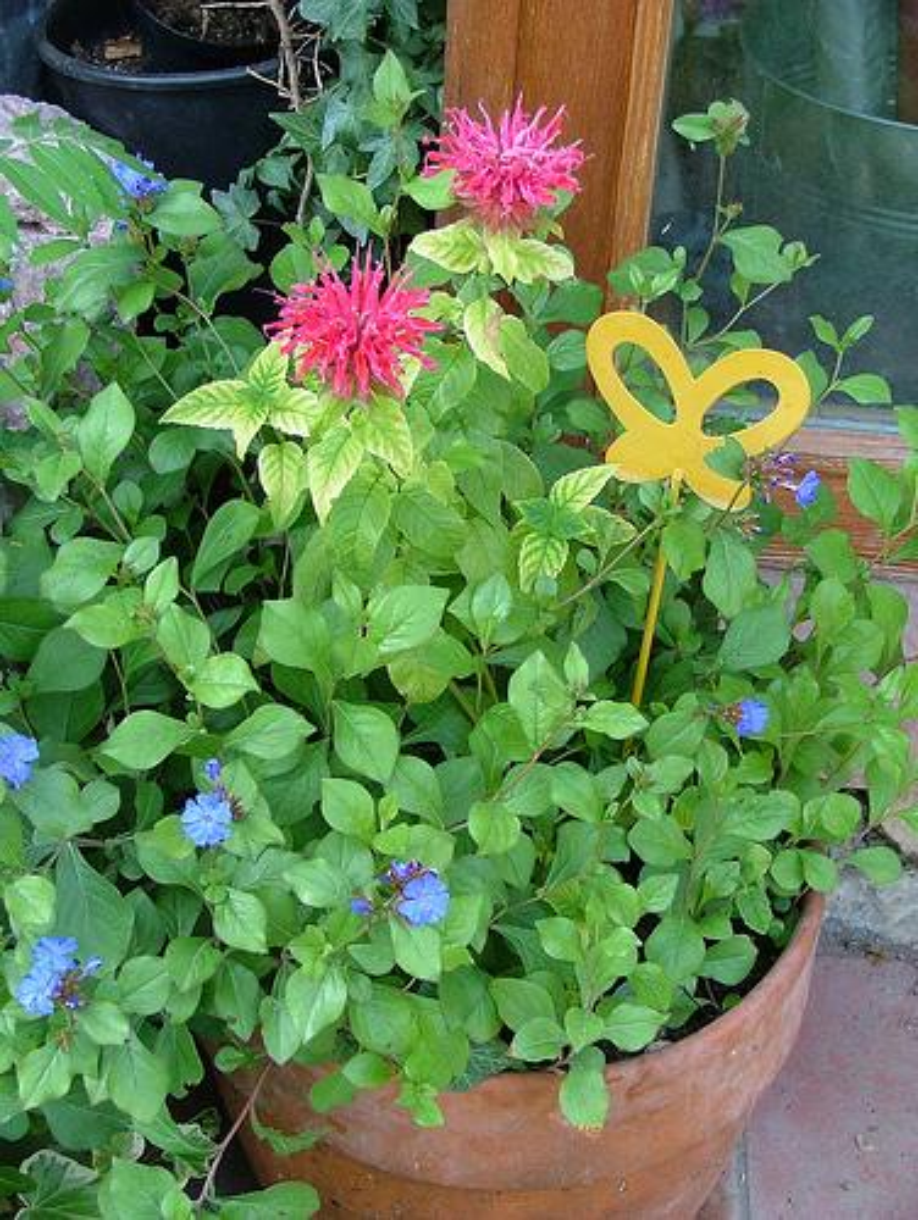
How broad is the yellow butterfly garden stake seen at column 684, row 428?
Just about 71 millimetres.

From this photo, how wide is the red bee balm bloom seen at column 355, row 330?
About 60 millimetres.

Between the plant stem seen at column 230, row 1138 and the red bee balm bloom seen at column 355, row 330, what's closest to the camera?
Should be the red bee balm bloom.

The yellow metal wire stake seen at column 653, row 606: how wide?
Close to 4 millimetres.

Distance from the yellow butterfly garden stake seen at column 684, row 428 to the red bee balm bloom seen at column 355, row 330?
Roughly 176 millimetres in a straight line.

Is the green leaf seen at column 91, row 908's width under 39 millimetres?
Yes.

